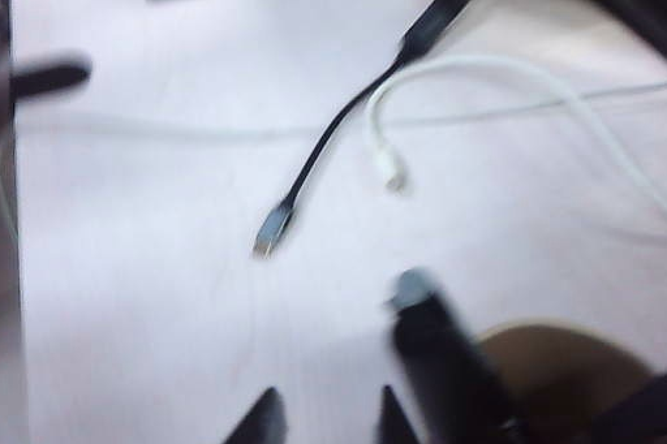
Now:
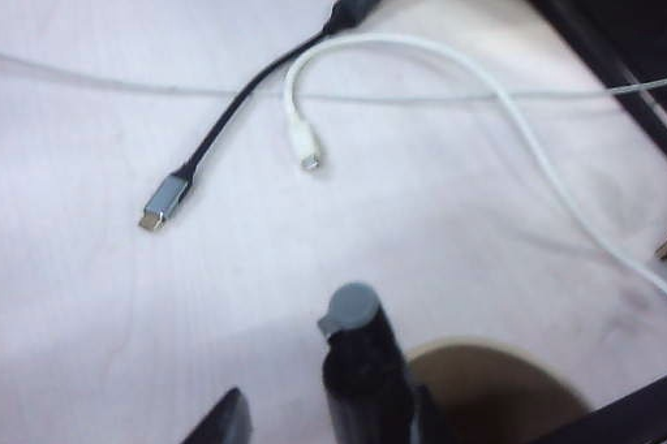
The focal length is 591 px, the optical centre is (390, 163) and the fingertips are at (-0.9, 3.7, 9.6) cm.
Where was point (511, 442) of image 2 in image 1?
[591, 414]
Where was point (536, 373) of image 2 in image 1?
[605, 348]
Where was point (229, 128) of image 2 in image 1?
[321, 161]
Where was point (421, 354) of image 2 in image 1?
[493, 335]
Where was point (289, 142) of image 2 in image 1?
[375, 167]
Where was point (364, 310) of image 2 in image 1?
[423, 288]
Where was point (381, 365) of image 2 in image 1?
[437, 329]
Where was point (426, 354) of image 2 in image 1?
[498, 335]
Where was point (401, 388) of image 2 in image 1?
[456, 346]
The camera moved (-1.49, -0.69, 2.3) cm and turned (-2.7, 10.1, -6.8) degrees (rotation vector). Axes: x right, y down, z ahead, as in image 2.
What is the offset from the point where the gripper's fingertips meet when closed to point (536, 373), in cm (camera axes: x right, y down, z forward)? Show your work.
Match in image 1: (605, 348)
Lens distortion: small
With the camera's turn undone = (605, 348) rotated by (2.7, -10.1, 6.8) degrees = (471, 327)
Shift in x = 471 - 536 = -65 px
Pixels from centre = 471 - 390 = 81 px
Depth = (focal length * move right - pixels from centre * move ahead) / shift = (591 * (-1.49) - 81 * 2.3) / (-65) = (-880.59 - 186.3) / (-65) = -1066.89 / (-65) = 16.4 cm
Right of the camera = (x - centre x) * depth / focal length = (536 - 390) * 16.4 / 591 = 4.1 cm
Down from the camera = (y - centre y) * depth / focal length = (373 - 163) * 16.4 / 591 = 5.8 cm
From the fingertips = (right, down, depth) - fingertips = (4.1, 5.8, 16.4) - (-0.9, 3.7, 9.6) = (5.0, 2.1, 6.8) cm
Between the fingers? no
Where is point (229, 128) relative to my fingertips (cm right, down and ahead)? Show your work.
Match in image 1: (321, 161)
Lens distortion: small, but the shift is too small to rely on once the turn is undone
Estimated depth ≈ 31.2 cm
Right of the camera = (x - centre x) * depth / focal length = (229 - 390) * 31.2 / 591 = -8.5 cm
Down from the camera = (y - centre y) * depth / focal length = (128 - 163) * 31.2 / 591 = -1.8 cm
From the fingertips = (right, down, depth) - fingertips = (-8.5, -1.8, 31.2) - (-0.9, 3.7, 9.6) = (-7.6, -5.5, 21.6) cm
Between the fingers? no
